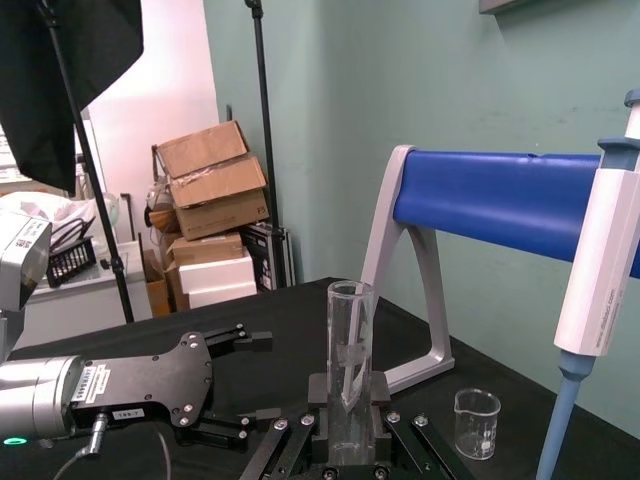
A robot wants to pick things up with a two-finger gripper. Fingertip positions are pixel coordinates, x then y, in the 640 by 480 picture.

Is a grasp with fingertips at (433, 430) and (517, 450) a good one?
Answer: Yes

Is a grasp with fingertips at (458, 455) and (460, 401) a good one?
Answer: Yes

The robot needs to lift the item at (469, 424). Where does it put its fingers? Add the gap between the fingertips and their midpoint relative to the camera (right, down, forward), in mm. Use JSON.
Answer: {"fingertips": [[441, 420], [509, 435]], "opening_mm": 60, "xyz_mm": [141, 170, 365]}

